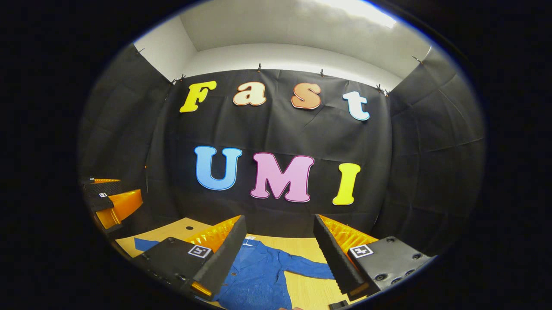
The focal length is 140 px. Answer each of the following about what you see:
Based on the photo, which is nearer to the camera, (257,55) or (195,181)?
(195,181)

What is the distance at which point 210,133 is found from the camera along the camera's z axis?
82.0cm

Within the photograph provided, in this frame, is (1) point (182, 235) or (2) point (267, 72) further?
(2) point (267, 72)

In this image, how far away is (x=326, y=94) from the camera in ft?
2.732

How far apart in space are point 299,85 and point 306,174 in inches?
27.49

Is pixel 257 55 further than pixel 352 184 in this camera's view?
Yes

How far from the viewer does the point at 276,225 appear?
782mm

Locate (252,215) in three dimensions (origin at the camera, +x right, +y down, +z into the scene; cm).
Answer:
(-15.8, 40.3, 79.0)

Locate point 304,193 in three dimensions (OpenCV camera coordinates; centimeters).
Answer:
(15.5, 23.2, 78.1)

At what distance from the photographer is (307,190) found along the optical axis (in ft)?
2.569

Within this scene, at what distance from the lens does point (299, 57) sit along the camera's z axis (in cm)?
95.3

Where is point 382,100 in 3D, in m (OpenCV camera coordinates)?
(0.887, -0.563, 0.821)

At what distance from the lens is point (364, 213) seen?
760 millimetres

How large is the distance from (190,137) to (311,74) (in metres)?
1.027

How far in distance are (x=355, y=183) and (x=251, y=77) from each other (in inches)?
43.92

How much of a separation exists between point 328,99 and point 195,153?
100.3 cm

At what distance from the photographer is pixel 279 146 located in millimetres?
805

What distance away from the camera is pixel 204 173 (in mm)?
803

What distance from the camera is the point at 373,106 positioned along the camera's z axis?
0.818m

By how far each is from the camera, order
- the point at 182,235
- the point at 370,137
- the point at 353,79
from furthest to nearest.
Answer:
the point at 353,79 → the point at 370,137 → the point at 182,235

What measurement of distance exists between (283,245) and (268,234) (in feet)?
0.504

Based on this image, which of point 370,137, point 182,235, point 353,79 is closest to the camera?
point 182,235

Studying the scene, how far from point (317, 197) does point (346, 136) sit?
0.474 m
